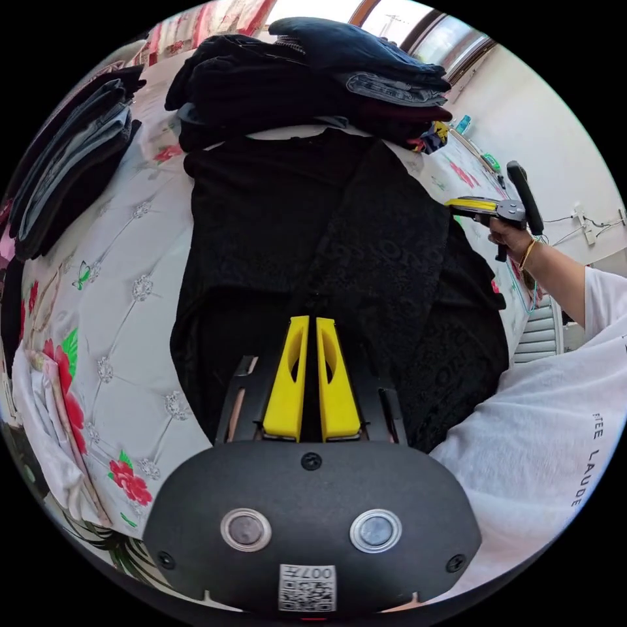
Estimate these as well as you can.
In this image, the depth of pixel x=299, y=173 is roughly 23.3 cm.
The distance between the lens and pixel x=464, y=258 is 28.2 cm.
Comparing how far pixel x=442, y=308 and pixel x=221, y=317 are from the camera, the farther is pixel x=442, y=308.
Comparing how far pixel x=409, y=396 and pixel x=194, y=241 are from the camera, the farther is pixel x=409, y=396.
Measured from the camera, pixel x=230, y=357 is 17.9 cm away.
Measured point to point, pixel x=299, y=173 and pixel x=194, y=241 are 18.6 cm apart.
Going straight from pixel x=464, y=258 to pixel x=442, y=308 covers 14.1 cm.
